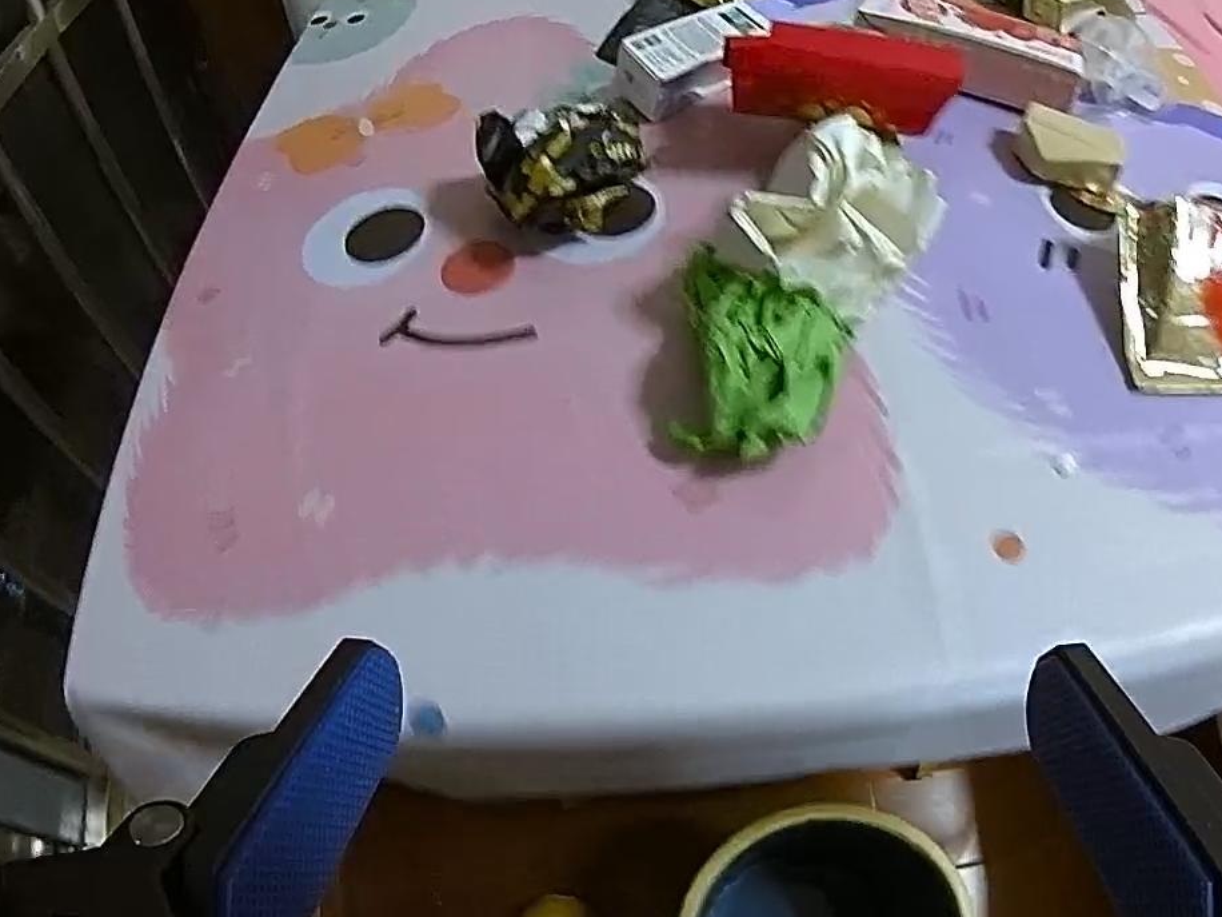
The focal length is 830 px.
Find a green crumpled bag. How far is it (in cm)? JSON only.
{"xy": [763, 361], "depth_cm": 28.7}
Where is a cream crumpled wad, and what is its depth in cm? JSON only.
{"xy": [843, 206], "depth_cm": 29.9}
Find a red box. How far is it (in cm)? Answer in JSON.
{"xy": [843, 75], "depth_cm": 34.3}
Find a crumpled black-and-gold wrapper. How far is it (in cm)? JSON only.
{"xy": [558, 164], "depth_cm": 32.6}
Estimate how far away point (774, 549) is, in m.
0.288
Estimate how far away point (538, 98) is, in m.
0.437
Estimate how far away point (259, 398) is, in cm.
31.7
